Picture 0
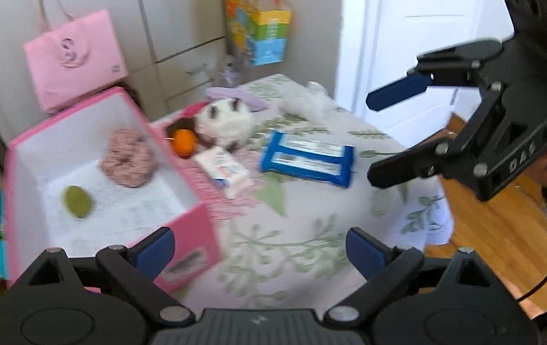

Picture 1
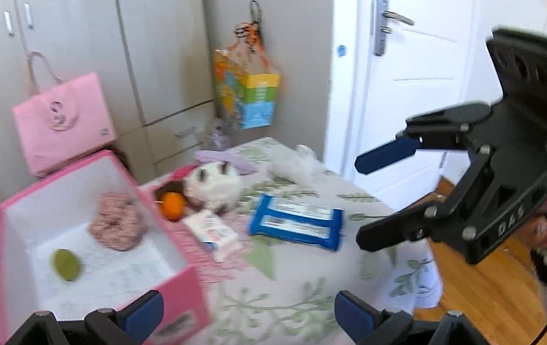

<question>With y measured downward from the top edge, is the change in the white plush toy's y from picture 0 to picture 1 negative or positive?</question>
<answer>Positive.</answer>
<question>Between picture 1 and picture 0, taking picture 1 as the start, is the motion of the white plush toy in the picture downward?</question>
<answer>No.</answer>
